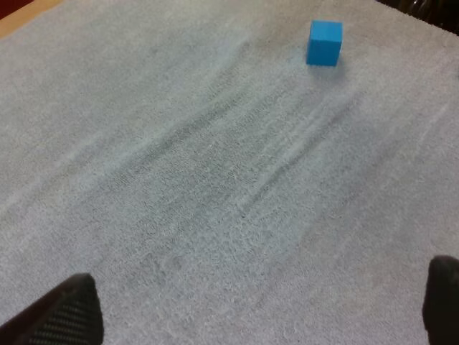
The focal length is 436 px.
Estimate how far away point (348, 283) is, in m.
0.389
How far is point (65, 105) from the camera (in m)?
0.522
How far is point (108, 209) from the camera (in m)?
0.434
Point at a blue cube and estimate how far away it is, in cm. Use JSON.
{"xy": [324, 42], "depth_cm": 53.3}
